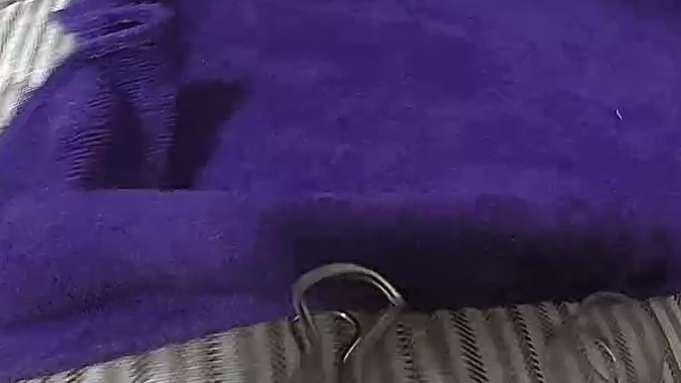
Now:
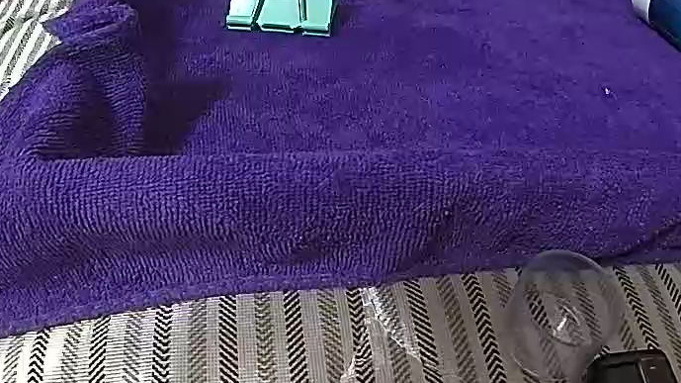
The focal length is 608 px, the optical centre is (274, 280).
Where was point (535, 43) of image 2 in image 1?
[546, 59]
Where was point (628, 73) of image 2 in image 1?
[634, 95]
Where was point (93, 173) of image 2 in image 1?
[149, 208]
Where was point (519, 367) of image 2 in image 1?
out of view
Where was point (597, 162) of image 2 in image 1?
[645, 206]
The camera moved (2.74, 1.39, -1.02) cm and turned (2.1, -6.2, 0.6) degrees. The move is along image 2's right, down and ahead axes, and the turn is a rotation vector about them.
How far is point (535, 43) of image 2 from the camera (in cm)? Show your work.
In image 1: (546, 59)
Lens distortion: too large to triangulate
Depth by eye ~ 22.6 cm
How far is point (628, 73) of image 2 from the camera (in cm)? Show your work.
In image 1: (634, 95)
Lens distortion: too large to triangulate
Depth by eye ~ 21.5 cm
